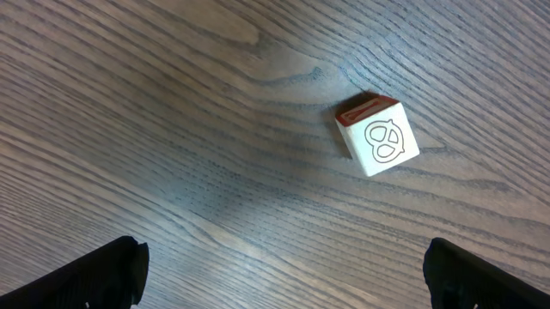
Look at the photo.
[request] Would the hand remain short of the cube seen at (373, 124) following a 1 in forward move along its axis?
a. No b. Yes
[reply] b.
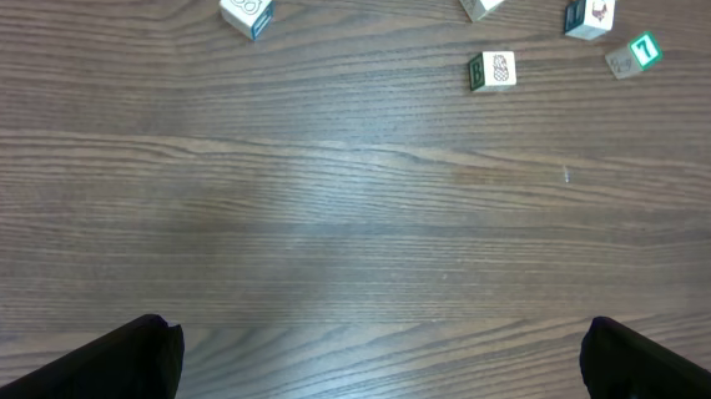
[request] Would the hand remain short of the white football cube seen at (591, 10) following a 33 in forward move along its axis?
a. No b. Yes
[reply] a.
